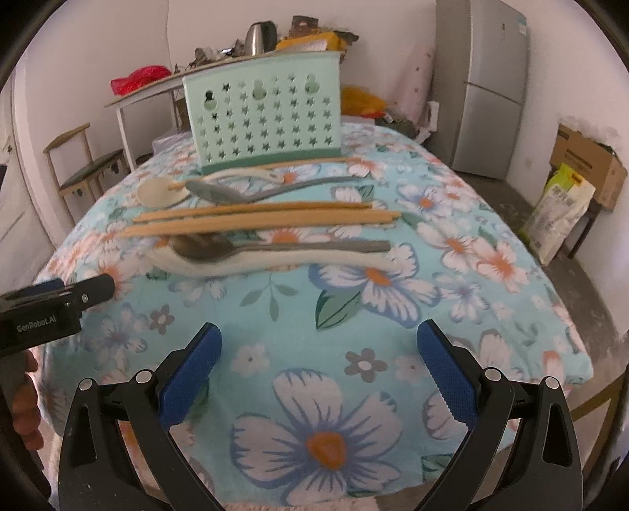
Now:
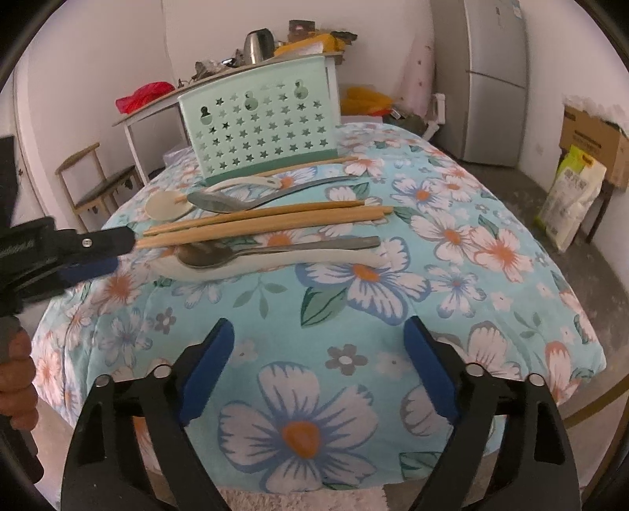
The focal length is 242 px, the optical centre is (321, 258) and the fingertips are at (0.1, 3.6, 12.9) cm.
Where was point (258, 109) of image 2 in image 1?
[265, 100]
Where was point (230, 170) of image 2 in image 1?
[229, 160]
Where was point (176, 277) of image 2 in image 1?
[172, 270]
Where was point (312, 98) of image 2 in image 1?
[322, 93]
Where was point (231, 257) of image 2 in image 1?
[233, 252]
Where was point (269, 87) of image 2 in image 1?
[279, 77]
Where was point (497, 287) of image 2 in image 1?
[498, 297]
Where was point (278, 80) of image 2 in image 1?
[290, 72]
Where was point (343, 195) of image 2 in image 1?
[349, 195]
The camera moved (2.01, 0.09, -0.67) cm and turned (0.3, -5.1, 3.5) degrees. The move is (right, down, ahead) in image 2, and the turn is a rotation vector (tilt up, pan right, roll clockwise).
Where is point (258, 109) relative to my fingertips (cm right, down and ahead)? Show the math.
Same point in image 1: (265, 100)
Lens distortion: large, but it mostly cancels out here
Without the rotation = (265, 100) rotated by (-0.3, 5.1, -3.5) degrees = (278, 108)
Parallax in x = 278 - 258 = 20 px
Pixels from centre = 278 - 321 = -43 px
Depth = (focal length * move right - pixels from centre * move ahead) / parallax = (242 * 2.01 - (-43) * (-0.67)) / 20 = (486.42 - 28.81) / 20 = 457.61 / 20 = 22.9 cm
Right of the camera ≈ -7.1 cm
Down from the camera ≈ -16.7 cm
From the fingertips = (right, down, depth) - fingertips = (-7.1, -16.7, 22.9) - (0.1, 3.6, 12.9) = (-7.2, -20.3, 10.0) cm
Would closing now pinch that exact spot? no
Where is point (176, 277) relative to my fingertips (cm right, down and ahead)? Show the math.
Same point in image 1: (172, 270)
Lens distortion: large, but it mostly cancels out here
Without the rotation = (172, 270) rotated by (-0.3, 5.1, -3.5) degrees = (201, 279)
Parallax in x = 201 - 176 = 25 px
Pixels from centre = 201 - 321 = -120 px
Depth = (focal length * move right - pixels from centre * move ahead) / parallax = (242 * 2.01 - (-120) * (-0.67)) / 25 = (486.42 - 80.4) / 25 = 406.02 / 25 = 16.2 cm
Right of the camera ≈ -11.2 cm
Down from the camera ≈ 1.5 cm
From the fingertips = (right, down, depth) - fingertips = (-11.2, 1.5, 16.2) - (0.1, 3.6, 12.9) = (-11.3, -2.1, 3.3) cm
Would closing now pinch that exact spot? no
